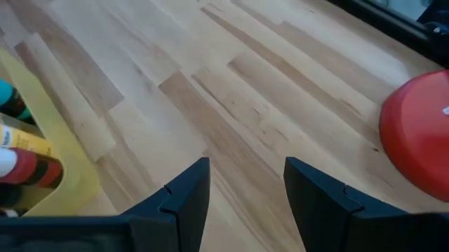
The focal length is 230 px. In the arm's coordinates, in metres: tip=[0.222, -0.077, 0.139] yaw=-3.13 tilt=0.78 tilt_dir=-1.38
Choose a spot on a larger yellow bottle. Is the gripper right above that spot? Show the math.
Larger yellow bottle: pixel (16, 138)
Spot straight below the gripper: (262, 196)
Gap right in the picture ≈ -0.247 m
Gap up in the picture ≈ 0.052 m
Picture right, in the arm's axes = (cos(yaw), sin(yaw)) = (cos(-3.13), sin(-3.13)) = (-1.000, -0.012)
Picture up, in the arm's axes = (-sin(yaw), cos(yaw)) = (0.012, -1.000)
Move = gap right · picture right + gap up · picture up = -0.247 · (-1.000, -0.012) + 0.052 · (0.012, -1.000) = (0.248, -0.049) m
Target = tip + move = (0.222, -0.077) + (0.248, -0.049) = (0.470, -0.126) m
Length of the move = √(0.248² + (-0.049)²) = 0.253 m
Lined up (within 0.02 m)? 0.253 ≥ 0.02, so no
